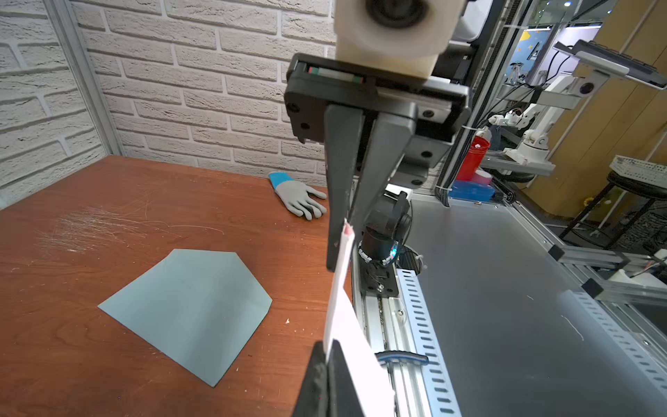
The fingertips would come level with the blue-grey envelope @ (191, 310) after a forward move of 206 millimeters.
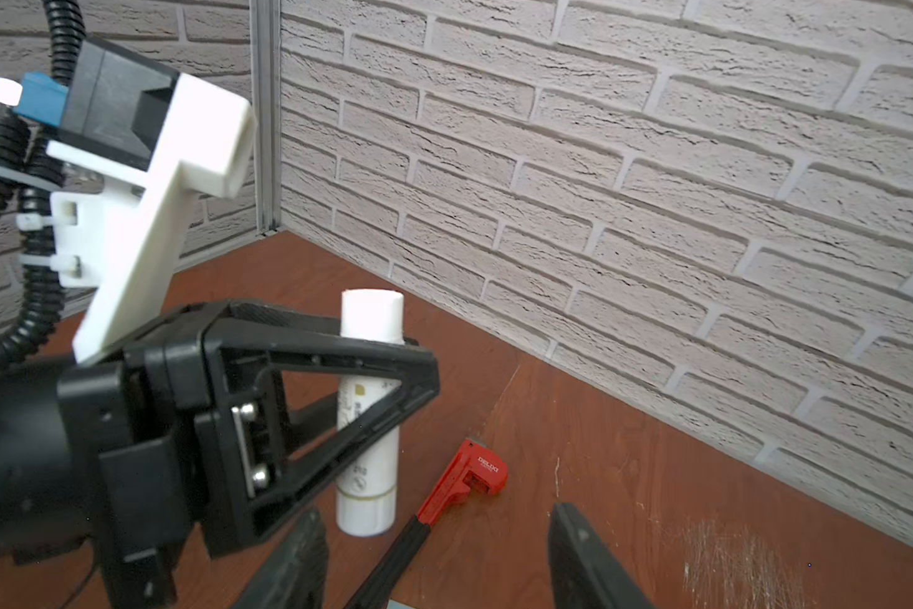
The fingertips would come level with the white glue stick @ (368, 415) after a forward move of 58 millimeters.
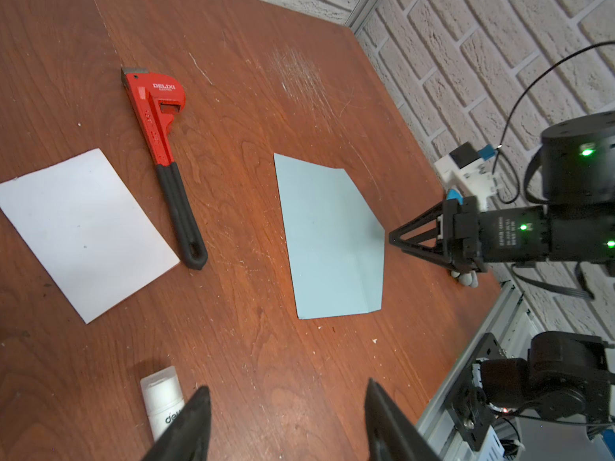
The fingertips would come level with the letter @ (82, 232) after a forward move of 150 millimeters.
